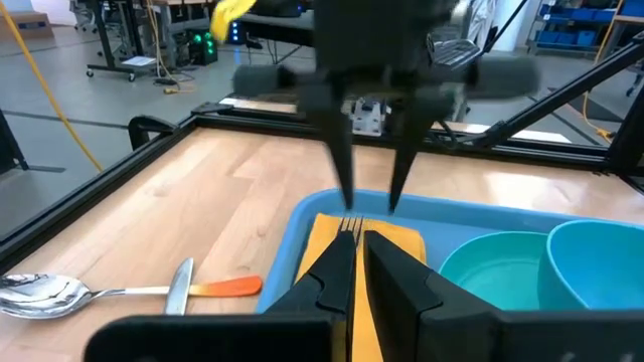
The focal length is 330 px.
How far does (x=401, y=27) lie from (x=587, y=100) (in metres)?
4.677

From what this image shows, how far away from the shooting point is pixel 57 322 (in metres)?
0.246

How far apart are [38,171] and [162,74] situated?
2281mm

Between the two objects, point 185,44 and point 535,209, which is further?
point 185,44

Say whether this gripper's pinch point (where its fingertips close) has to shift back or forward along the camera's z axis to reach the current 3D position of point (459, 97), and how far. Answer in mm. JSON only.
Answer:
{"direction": "forward", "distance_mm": 94}

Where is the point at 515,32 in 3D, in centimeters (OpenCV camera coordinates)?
(294.3, -234.0, 497.0)

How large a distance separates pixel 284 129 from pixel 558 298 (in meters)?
0.462

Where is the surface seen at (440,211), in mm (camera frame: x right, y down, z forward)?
(136, 32, 383)

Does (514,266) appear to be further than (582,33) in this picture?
No

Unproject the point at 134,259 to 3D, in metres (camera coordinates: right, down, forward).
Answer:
(-0.180, 0.072, 0.306)

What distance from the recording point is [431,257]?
333mm

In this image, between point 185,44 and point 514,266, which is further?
point 185,44

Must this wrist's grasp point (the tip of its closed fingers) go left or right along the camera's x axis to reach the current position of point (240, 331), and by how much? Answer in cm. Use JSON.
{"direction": "left", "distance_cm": 1.9}

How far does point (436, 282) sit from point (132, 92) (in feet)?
13.066

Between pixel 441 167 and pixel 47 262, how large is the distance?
497 millimetres

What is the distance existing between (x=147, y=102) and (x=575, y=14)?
5.931 m

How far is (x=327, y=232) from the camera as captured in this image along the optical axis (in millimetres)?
338

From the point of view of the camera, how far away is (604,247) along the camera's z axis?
26.2 cm

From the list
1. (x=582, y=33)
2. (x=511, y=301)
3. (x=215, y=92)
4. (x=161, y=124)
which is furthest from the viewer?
(x=582, y=33)

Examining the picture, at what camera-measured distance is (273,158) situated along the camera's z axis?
505mm

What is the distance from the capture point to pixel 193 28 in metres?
4.256

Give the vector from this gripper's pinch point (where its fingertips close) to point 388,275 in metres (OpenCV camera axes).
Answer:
(0.005, 0.002, -0.034)

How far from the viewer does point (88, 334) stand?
240 millimetres

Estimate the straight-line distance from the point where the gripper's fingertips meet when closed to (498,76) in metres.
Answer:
0.134

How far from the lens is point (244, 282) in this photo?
290mm

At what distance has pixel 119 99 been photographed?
315.5 centimetres

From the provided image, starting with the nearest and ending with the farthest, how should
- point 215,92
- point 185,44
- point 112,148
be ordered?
point 112,148 < point 215,92 < point 185,44
